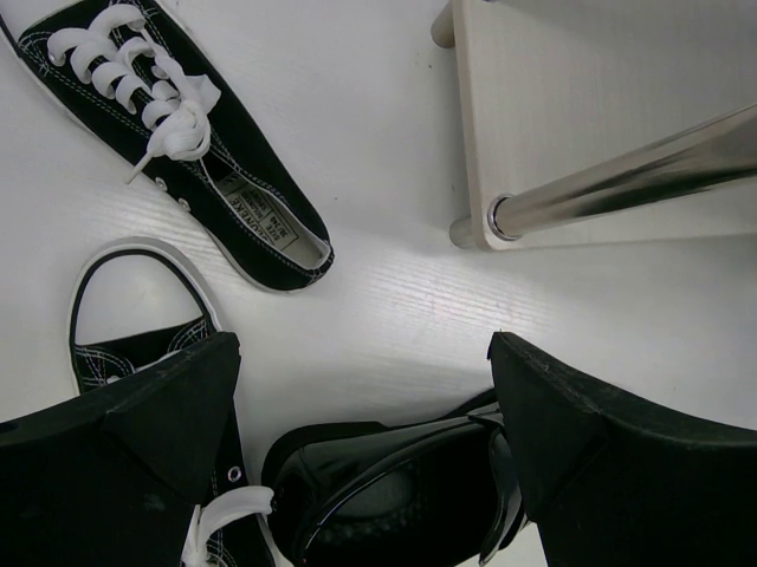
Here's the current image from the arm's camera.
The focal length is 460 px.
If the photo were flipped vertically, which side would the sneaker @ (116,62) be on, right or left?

Left

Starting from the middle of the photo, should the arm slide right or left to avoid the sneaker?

Right

